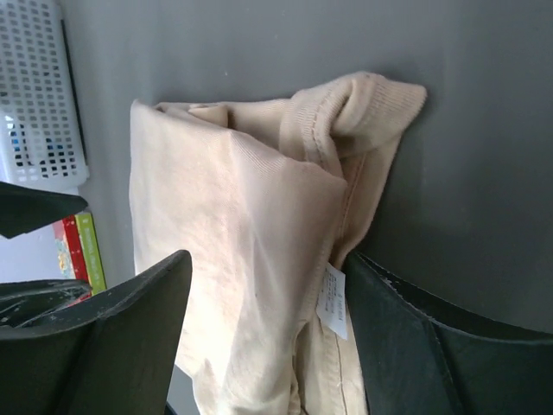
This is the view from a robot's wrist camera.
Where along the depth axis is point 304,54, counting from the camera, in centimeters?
15.0 cm
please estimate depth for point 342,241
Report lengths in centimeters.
13.7 cm
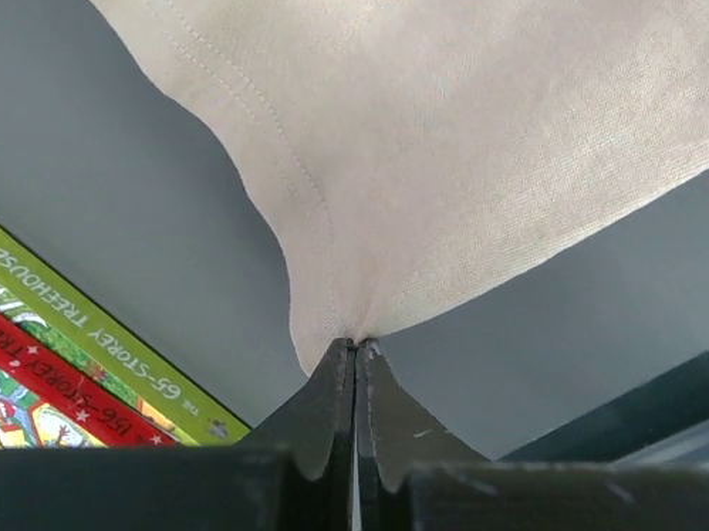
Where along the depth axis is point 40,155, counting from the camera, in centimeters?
21.1 cm
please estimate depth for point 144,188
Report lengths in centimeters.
20.5 cm
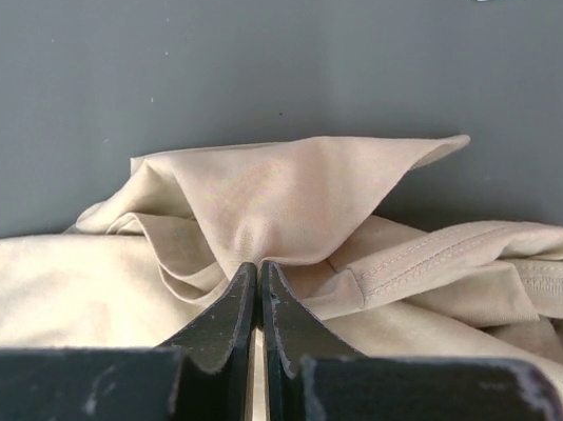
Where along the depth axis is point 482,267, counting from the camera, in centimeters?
17.1 cm
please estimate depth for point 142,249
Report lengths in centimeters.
22.3 cm
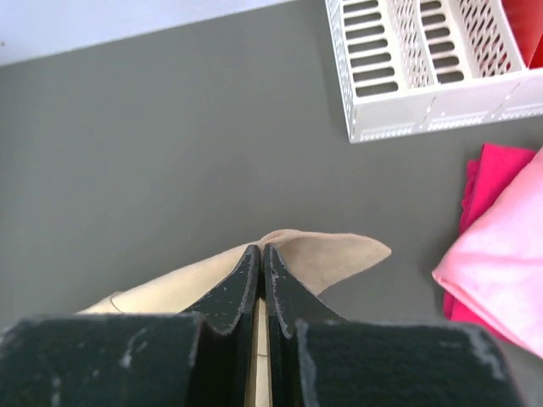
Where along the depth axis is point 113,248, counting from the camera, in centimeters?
43.4 cm
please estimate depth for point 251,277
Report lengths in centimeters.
10.2 cm
